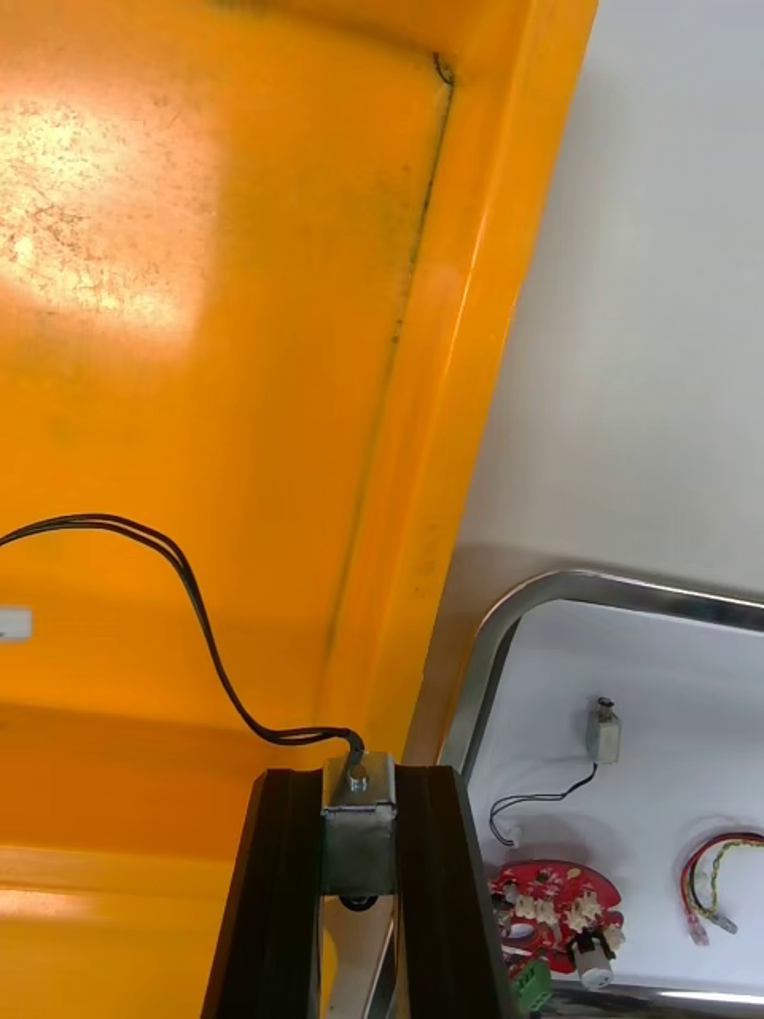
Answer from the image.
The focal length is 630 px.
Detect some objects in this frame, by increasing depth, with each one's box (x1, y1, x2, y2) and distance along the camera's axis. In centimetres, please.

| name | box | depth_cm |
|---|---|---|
| orange plastic bin | [0, 0, 595, 1019] | 22.2 |
| metal tray | [439, 568, 764, 1019] | 23.7 |
| red circuit board | [489, 860, 624, 973] | 28.8 |
| green terminal block | [511, 958, 552, 1017] | 30.5 |
| colorful wire harness | [680, 831, 764, 946] | 31.9 |

